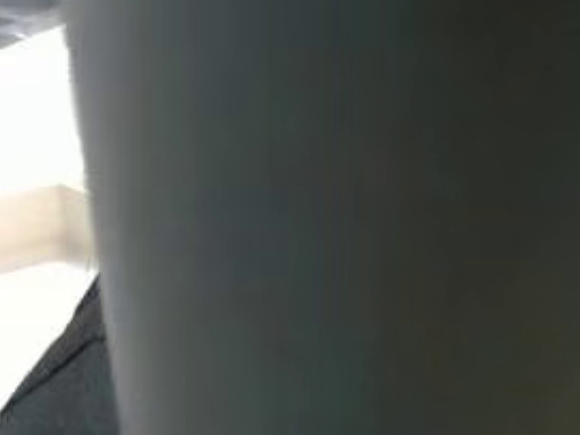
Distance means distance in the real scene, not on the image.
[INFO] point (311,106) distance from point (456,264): 1.1 cm.
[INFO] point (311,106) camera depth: 4.4 cm.
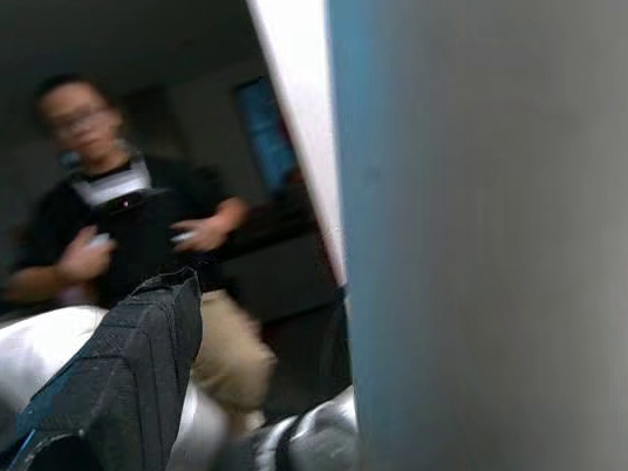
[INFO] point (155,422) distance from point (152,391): 0.5 cm.
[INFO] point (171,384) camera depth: 8.6 cm.
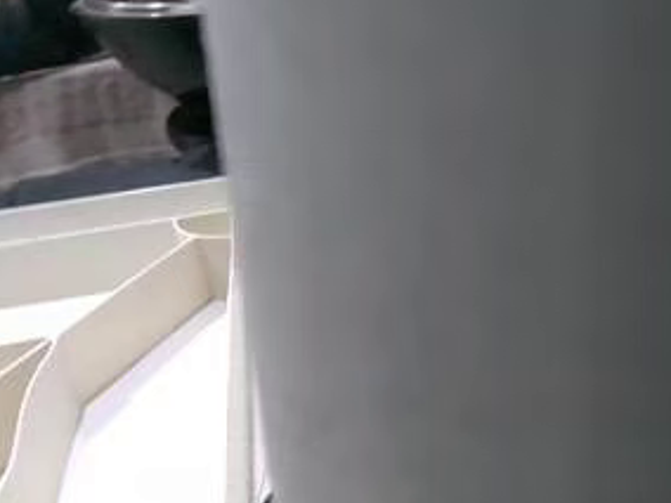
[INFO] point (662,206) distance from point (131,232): 43.6 cm.
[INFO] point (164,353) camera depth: 38.5 cm.
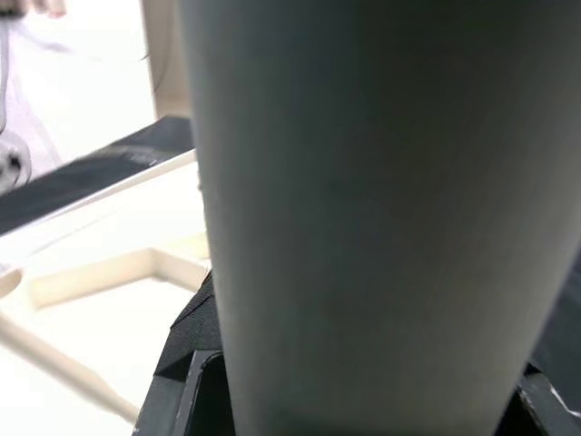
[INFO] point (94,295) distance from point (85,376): 8.2 cm.
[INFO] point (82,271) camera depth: 31.6 cm.
